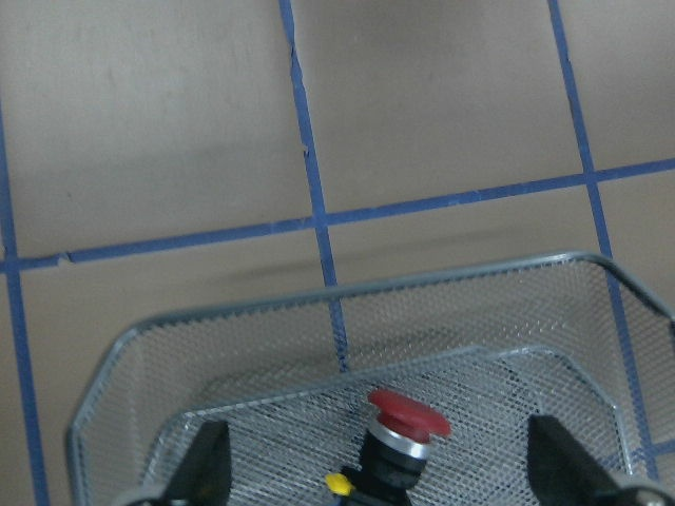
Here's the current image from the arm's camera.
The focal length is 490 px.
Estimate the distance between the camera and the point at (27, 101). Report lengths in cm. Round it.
38 cm
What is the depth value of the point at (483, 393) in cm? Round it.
39 cm
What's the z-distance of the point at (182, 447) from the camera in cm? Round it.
37 cm
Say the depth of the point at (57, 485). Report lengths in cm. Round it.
36 cm
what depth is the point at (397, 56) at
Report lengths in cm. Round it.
42 cm
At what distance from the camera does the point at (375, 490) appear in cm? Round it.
30 cm
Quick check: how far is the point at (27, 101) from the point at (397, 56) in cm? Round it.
30 cm
